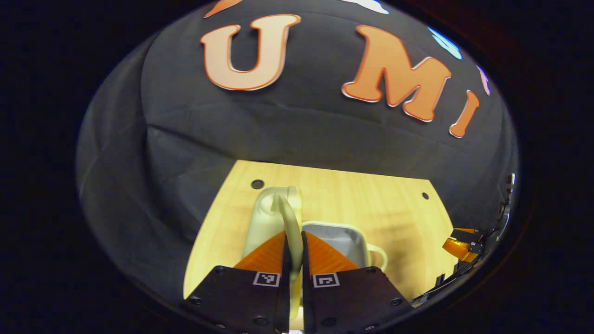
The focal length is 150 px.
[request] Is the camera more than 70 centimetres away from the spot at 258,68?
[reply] no
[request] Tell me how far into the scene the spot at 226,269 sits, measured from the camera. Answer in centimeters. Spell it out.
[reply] six centimetres
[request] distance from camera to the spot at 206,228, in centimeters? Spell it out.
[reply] forty-four centimetres
